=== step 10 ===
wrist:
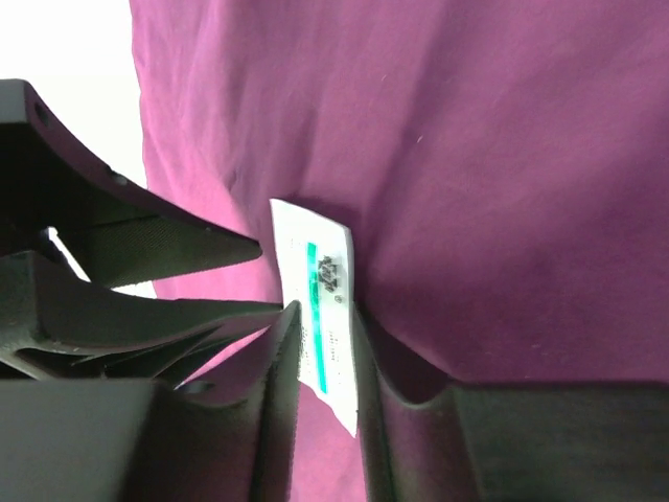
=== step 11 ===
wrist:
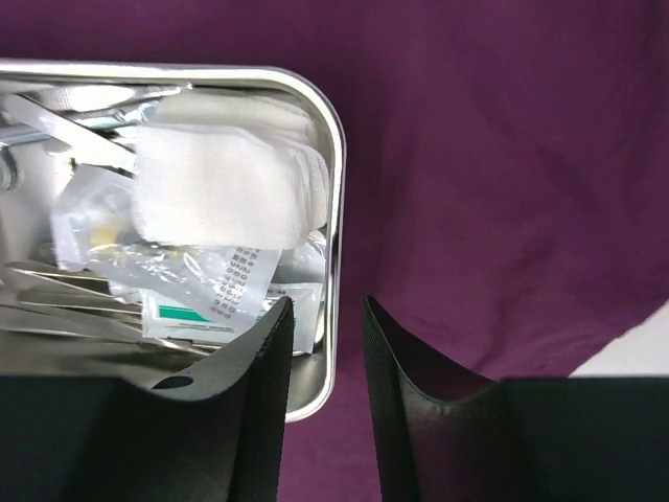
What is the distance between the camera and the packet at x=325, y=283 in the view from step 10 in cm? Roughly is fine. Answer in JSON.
{"answer_cm": 15}
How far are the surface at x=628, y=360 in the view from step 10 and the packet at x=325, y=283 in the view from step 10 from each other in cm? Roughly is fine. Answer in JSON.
{"answer_cm": 10}
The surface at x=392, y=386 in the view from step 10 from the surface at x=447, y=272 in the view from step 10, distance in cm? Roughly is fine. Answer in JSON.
{"answer_cm": 5}
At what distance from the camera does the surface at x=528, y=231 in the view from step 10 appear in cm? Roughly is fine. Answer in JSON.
{"answer_cm": 9}
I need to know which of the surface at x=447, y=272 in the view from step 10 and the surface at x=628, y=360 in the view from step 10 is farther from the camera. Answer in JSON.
{"answer": "surface at x=447, y=272 in the view from step 10"}
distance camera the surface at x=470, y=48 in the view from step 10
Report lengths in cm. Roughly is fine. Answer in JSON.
{"answer_cm": 9}
